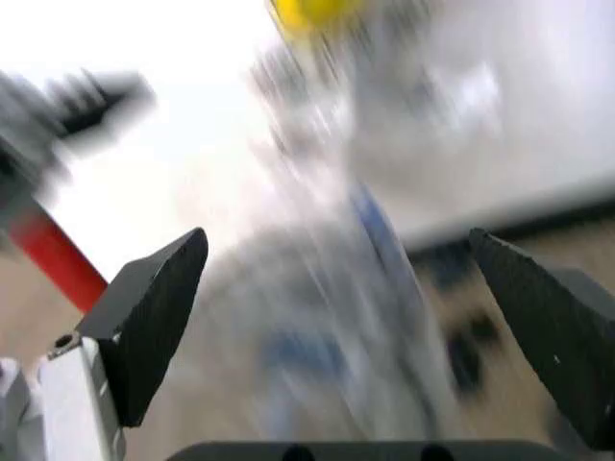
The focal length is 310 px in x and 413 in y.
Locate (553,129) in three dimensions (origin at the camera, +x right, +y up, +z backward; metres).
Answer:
(0.296, 0.093, -0.366)

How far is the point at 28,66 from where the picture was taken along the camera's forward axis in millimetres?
547

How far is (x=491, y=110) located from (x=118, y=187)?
65.6 centimetres

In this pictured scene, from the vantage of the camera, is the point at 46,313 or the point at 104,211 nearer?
the point at 104,211

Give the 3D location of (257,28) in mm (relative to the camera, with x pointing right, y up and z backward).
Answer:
(-54, 178, -358)

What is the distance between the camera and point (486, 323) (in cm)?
42.6

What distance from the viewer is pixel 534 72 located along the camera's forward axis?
0.344m

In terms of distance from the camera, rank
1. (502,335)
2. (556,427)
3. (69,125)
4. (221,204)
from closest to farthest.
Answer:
(69,125) < (556,427) < (502,335) < (221,204)

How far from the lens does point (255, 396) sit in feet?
1.860

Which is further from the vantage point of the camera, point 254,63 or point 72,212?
point 72,212

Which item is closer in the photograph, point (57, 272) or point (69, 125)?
point (69, 125)

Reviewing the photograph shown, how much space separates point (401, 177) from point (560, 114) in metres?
0.188

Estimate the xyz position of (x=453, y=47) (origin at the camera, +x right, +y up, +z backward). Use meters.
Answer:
(0.155, 0.145, -0.321)

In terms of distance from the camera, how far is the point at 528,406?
34.9cm

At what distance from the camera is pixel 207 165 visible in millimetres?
544

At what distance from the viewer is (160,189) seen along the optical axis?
1.985 ft

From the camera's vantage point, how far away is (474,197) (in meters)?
0.433

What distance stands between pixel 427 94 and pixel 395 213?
17.2 centimetres

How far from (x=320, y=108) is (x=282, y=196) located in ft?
0.403

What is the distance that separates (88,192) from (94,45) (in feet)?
0.895

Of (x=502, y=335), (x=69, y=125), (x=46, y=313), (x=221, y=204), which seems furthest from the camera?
(x=46, y=313)

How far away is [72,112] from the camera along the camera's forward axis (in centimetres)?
19.0

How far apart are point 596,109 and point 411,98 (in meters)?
0.208
